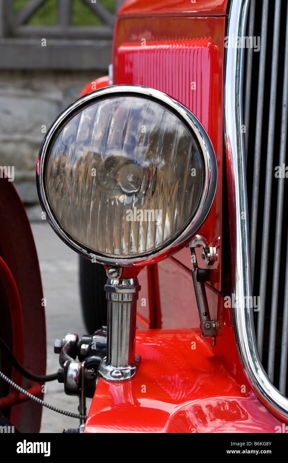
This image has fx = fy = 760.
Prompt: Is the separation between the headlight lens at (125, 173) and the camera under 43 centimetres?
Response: Nope.

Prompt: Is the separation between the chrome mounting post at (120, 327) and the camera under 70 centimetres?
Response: Nope.

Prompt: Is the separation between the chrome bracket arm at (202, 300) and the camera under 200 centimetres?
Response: Yep.

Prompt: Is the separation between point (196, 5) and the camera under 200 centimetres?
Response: Yep.

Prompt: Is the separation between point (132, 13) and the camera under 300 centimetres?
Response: Yep.

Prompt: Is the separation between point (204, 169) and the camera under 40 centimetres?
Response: Nope.

